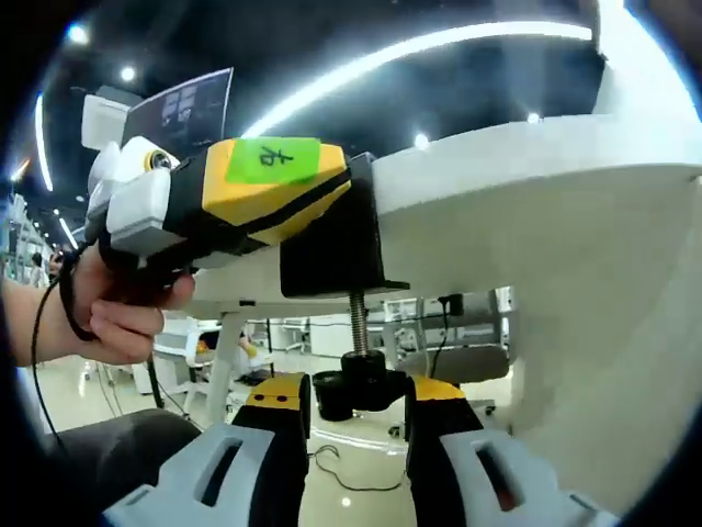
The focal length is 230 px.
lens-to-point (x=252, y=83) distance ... 1.76 m.
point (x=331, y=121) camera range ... 2.51 m.
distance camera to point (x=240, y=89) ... 1.78 m.
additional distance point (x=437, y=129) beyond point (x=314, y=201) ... 2.55 m.
